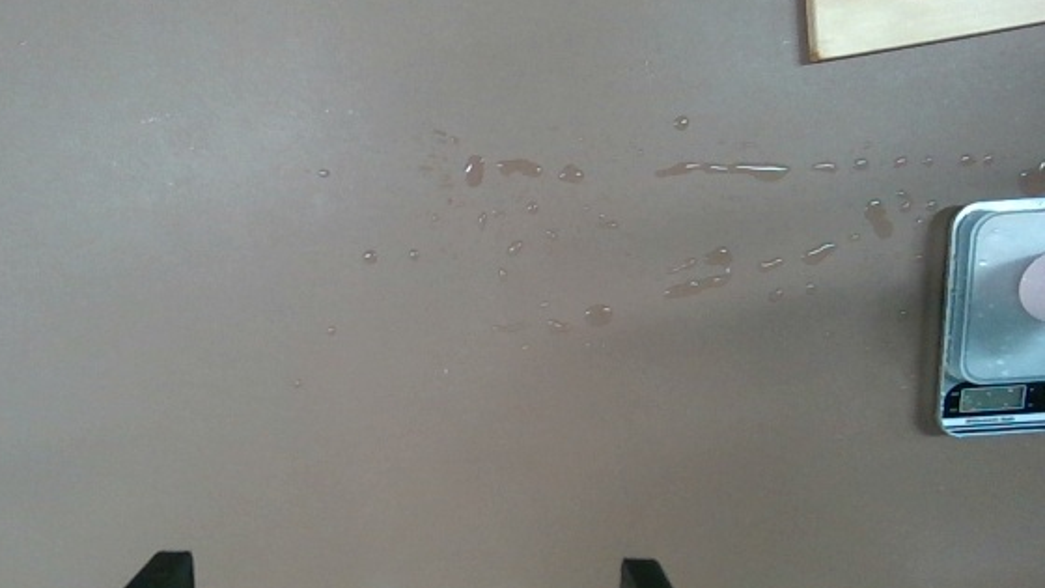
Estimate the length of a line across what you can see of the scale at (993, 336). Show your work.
True span ~ 20.3 cm
Edges: (990, 202), (990, 433)
Apparent span = 433 - 202 = 231 px
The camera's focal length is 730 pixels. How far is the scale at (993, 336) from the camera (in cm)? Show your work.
Distance from the camera = focal length * true span / apparent span = 730 * 20.3 / 231 = 64.2 cm
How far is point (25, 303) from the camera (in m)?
0.639
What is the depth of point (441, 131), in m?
0.601
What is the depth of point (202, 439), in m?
0.665
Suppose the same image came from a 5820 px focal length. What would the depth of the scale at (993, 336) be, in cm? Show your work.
Distance from the camera = focal length * true span / apparent span = 5820 * 20.3 / 231 = 511.5 cm
